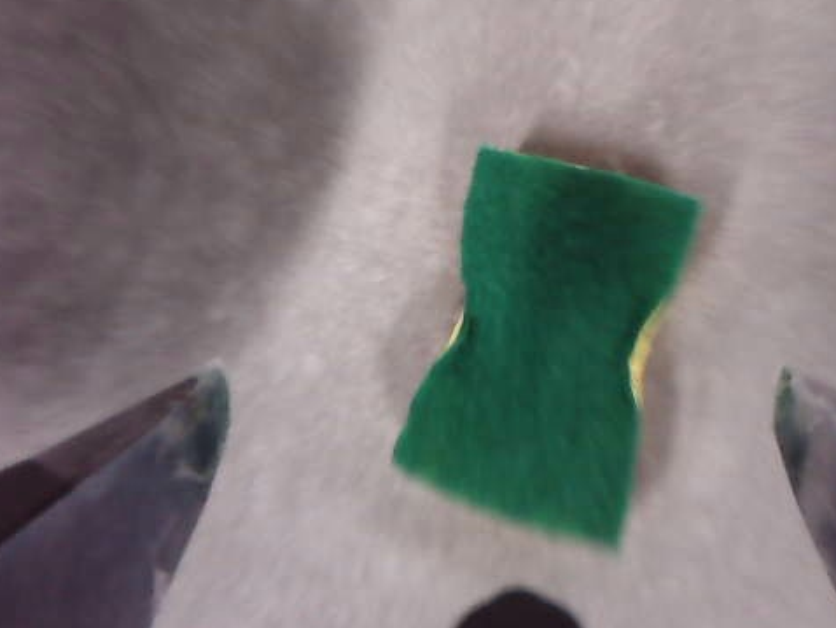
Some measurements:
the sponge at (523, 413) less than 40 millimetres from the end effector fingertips No.
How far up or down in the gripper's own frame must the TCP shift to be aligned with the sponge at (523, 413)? Down: 53 millimetres.
